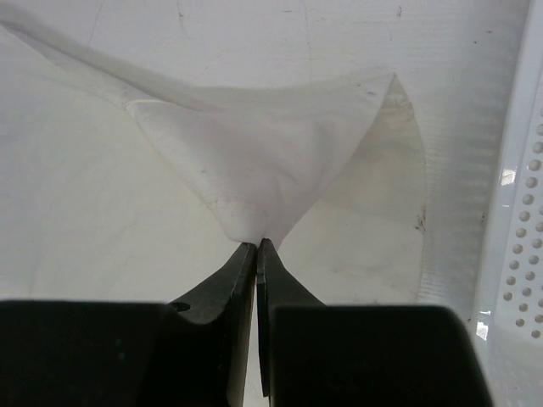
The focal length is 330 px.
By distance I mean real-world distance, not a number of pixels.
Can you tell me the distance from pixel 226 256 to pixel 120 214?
0.432 feet

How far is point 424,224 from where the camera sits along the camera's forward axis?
0.255 m

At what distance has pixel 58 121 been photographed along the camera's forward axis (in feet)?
1.219

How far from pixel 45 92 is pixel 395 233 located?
1.319ft

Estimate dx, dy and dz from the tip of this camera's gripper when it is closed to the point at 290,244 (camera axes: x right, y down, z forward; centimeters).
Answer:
(2.3, 1.5, 14.6)

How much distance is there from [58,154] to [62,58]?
4.13 inches

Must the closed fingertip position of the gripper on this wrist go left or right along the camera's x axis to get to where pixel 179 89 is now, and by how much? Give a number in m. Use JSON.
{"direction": "left", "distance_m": 0.081}

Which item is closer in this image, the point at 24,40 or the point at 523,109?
the point at 523,109

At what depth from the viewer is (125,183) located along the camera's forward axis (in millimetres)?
349

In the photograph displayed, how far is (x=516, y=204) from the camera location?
230 millimetres

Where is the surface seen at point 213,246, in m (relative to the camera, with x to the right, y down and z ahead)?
(-0.056, 0.036, 0.321)

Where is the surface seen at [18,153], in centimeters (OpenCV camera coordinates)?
(-30.9, -6.8, 40.0)

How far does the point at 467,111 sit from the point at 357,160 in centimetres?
8.4

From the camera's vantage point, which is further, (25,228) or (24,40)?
(25,228)

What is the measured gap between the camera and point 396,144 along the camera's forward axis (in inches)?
10.06

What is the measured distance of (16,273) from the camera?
0.430 m

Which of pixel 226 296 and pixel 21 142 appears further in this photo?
pixel 21 142

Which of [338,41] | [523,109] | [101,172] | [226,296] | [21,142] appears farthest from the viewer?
[21,142]

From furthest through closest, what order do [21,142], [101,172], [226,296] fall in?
[21,142], [101,172], [226,296]

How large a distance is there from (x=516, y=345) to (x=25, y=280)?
0.531m

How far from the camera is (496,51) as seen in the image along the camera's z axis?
22.6 centimetres

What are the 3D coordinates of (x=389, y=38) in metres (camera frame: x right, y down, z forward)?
(0.089, -0.128, 0.248)

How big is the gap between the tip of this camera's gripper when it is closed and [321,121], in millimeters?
144

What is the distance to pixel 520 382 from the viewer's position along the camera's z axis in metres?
0.246

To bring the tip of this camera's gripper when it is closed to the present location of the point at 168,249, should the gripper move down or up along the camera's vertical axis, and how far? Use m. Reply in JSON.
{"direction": "down", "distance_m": 0.026}

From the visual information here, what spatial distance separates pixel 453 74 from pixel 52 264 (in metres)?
0.465

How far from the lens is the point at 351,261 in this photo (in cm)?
27.8
